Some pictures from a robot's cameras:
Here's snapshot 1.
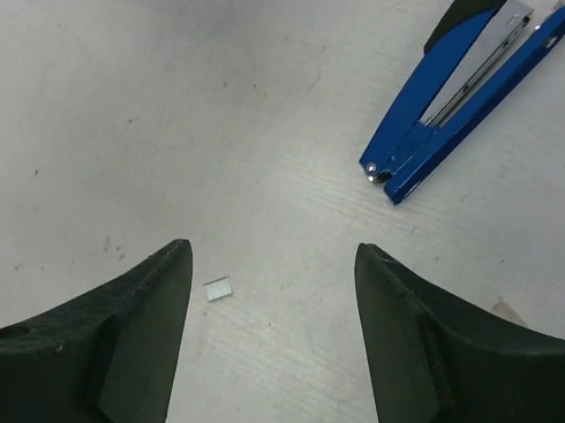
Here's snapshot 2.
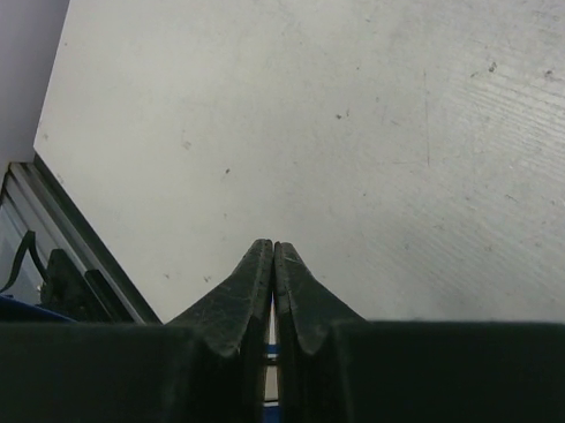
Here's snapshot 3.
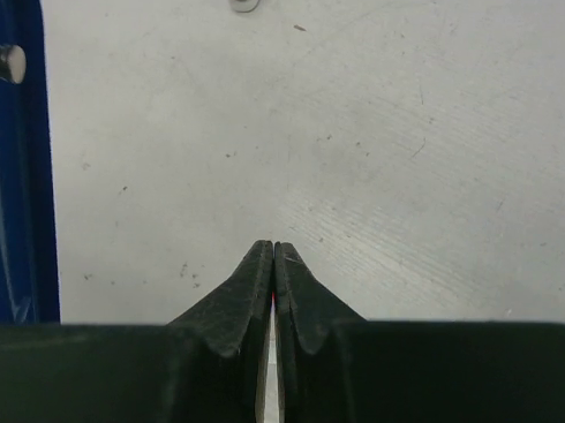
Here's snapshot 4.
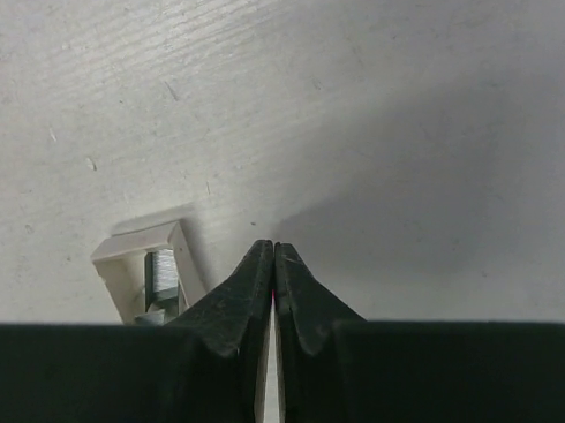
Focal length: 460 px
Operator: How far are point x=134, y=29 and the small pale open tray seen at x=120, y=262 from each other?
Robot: A string stretched from point x=134, y=29 to the small pale open tray seen at x=120, y=262 would measure 0.081 metres.
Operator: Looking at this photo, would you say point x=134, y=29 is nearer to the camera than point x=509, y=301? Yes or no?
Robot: Yes
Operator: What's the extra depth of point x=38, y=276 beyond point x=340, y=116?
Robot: The depth offset of point x=38, y=276 relative to point x=340, y=116 is 0.032 metres.
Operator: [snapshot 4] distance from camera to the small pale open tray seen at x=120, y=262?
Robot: The estimated depth of the small pale open tray seen at x=120, y=262 from the camera is 0.166 metres.
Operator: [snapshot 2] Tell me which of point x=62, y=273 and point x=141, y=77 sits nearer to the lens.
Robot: Of point x=62, y=273 and point x=141, y=77, nearest the camera position is point x=141, y=77.
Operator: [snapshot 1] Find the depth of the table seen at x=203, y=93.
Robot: The table seen at x=203, y=93 sits 0.346 metres from the camera.
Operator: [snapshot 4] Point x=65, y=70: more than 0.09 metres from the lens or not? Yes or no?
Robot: Yes
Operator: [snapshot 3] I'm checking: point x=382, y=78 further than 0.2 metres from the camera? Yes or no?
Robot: Yes
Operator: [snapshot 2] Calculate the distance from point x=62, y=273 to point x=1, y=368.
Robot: The actual distance between point x=62, y=273 and point x=1, y=368 is close to 0.487 metres.
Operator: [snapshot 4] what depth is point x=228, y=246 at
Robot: Seen from the camera, point x=228, y=246 lies at a depth of 0.162 metres.
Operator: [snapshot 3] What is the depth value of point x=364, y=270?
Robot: The distance from the camera to point x=364, y=270 is 0.318 metres.
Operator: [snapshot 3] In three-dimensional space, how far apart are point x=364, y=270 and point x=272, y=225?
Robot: Point x=364, y=270 and point x=272, y=225 are 0.077 metres apart.
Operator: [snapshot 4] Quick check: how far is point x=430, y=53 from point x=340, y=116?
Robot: From point x=430, y=53 to point x=340, y=116 it is 0.032 metres.
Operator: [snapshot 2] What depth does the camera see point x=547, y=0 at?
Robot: The camera's distance to point x=547, y=0 comes out to 0.190 metres.
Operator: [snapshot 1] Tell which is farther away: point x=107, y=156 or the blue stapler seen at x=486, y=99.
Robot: Comparing point x=107, y=156 with the blue stapler seen at x=486, y=99, the object at greater depth is point x=107, y=156.
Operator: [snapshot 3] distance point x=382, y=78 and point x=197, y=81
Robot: A string stretched from point x=382, y=78 to point x=197, y=81 would measure 0.165 metres.
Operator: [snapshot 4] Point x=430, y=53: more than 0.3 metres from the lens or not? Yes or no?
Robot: No
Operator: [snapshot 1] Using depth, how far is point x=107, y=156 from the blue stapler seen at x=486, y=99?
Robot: The blue stapler seen at x=486, y=99 lies at a distance from point x=107, y=156 of about 0.280 metres.
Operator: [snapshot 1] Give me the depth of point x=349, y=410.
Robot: The image puts point x=349, y=410 at a depth of 0.289 metres.
